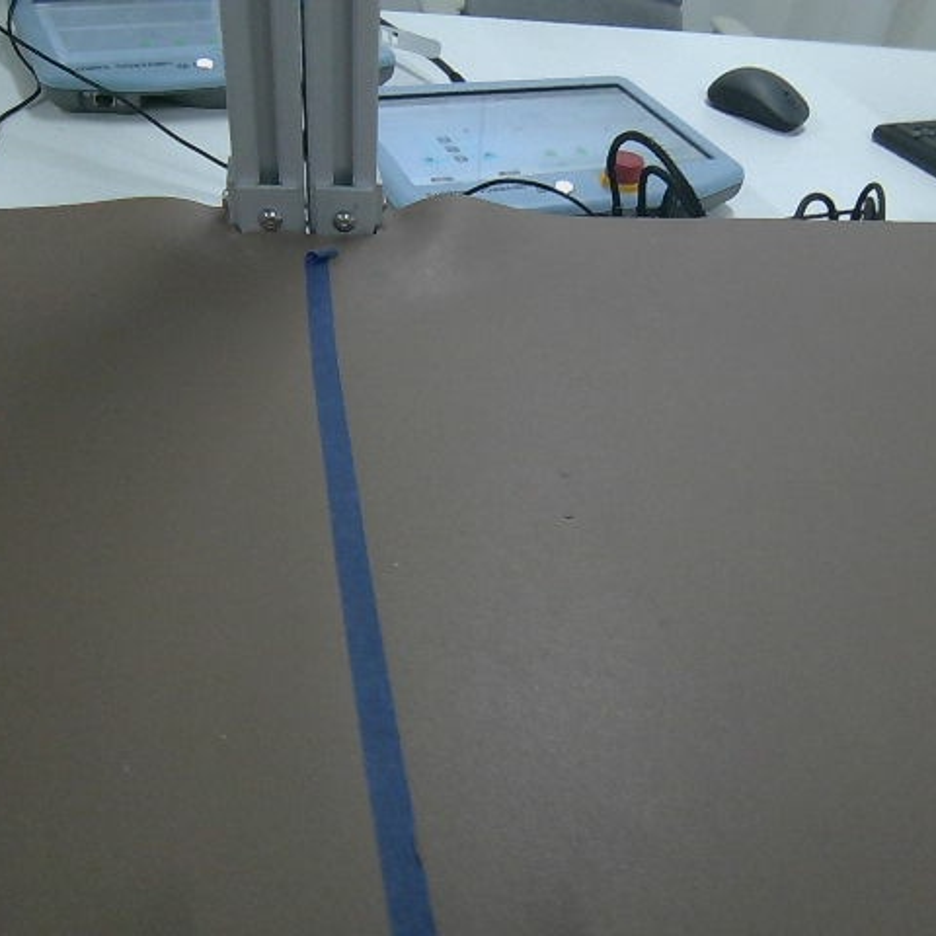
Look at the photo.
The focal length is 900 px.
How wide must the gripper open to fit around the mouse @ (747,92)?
54 mm
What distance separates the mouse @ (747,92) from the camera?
874 mm
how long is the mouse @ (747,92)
95 mm
